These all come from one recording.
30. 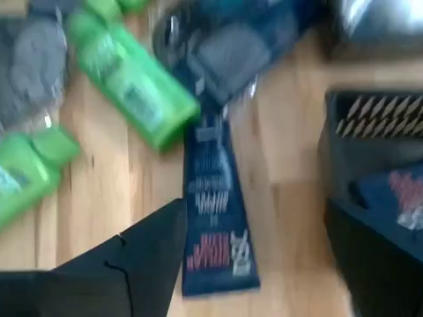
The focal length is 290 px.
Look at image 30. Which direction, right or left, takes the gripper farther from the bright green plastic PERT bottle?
Right
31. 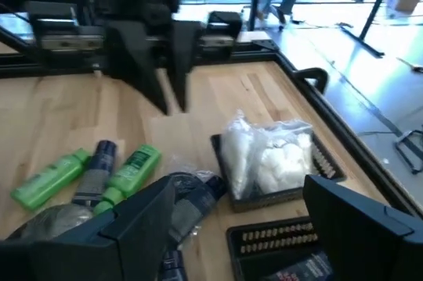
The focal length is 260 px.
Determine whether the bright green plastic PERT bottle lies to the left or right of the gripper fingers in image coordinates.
Left
